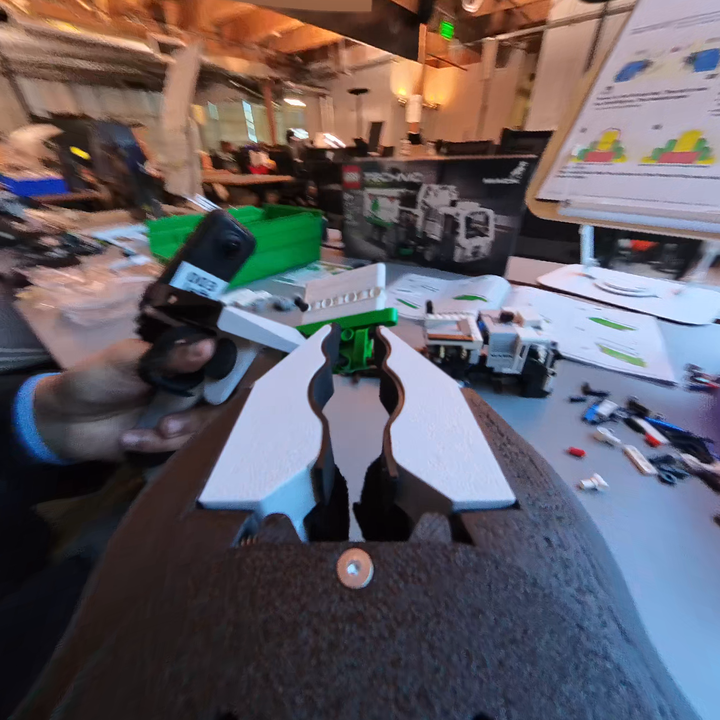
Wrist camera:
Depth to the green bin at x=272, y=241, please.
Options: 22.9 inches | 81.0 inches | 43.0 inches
22.9 inches
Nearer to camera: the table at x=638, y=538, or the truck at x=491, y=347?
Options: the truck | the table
the table
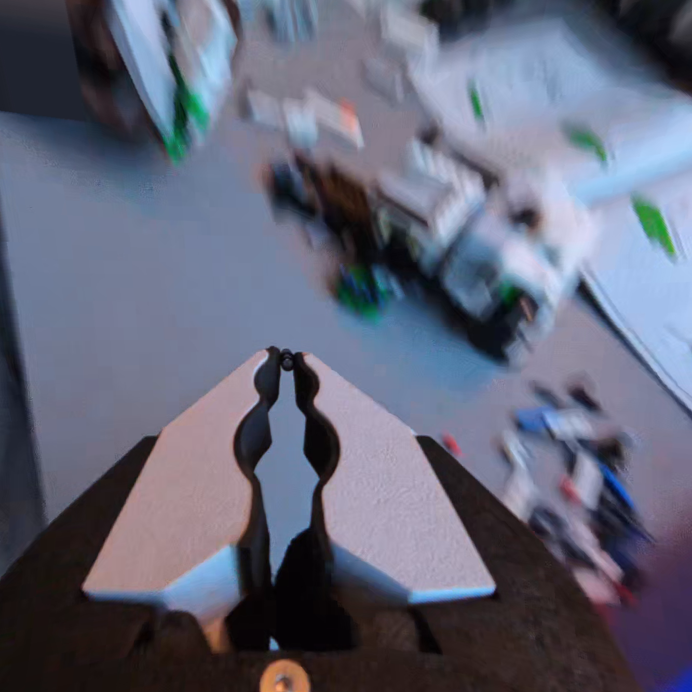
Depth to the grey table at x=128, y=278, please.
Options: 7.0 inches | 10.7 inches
10.7 inches
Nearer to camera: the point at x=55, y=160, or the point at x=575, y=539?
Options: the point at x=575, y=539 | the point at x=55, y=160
the point at x=575, y=539
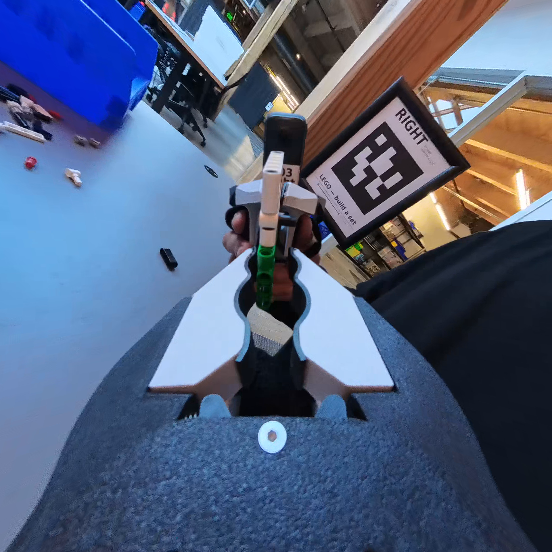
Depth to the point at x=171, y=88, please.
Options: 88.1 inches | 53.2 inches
88.1 inches
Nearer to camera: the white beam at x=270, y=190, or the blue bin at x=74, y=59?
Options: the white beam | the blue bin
the white beam
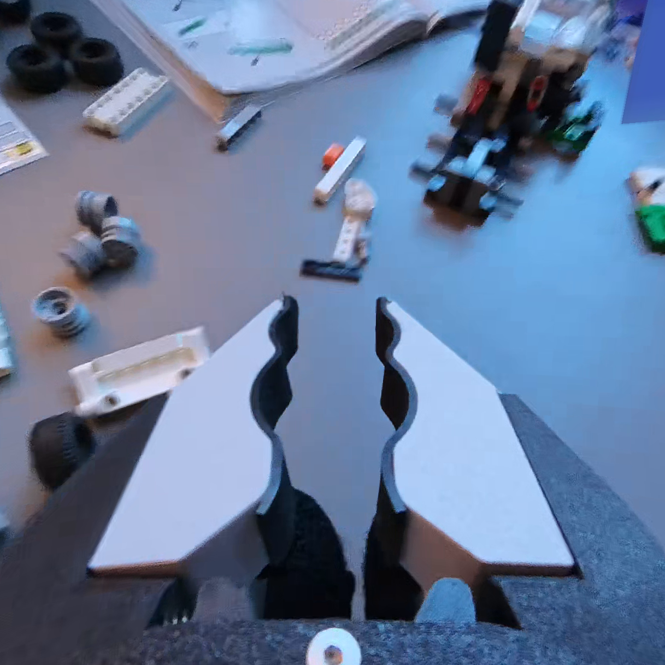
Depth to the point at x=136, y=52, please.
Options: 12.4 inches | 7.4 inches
12.4 inches
